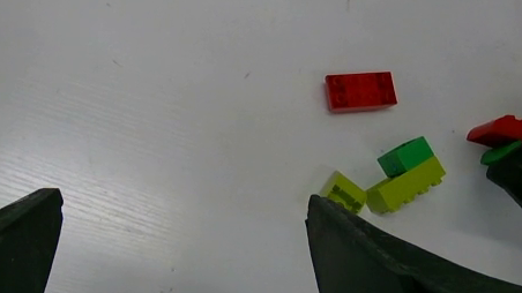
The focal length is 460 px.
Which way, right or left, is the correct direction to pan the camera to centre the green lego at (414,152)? right
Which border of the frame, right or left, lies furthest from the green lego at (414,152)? left
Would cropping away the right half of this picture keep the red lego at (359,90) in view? no
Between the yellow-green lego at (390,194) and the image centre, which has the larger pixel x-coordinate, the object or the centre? the object
